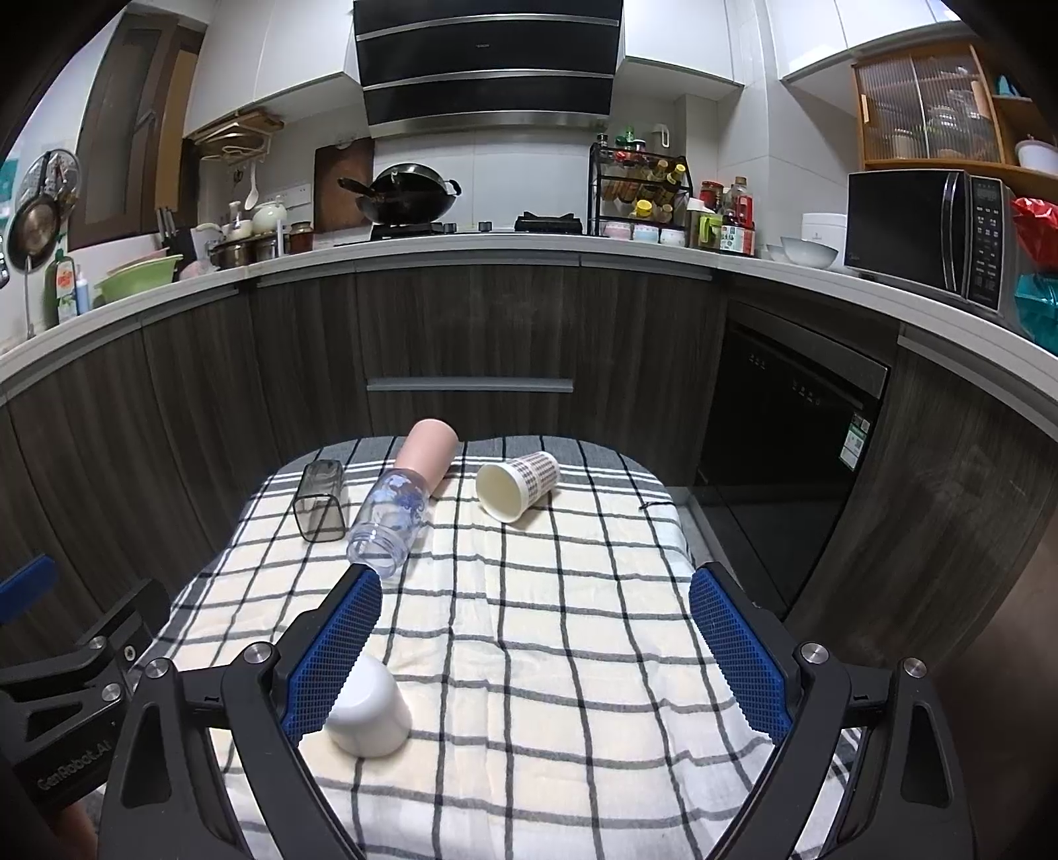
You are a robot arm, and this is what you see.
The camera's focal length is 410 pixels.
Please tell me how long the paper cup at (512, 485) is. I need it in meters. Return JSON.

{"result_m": 0.100}

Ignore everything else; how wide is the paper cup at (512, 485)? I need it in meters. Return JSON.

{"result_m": 0.058}

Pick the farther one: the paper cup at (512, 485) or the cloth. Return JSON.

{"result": "paper cup"}

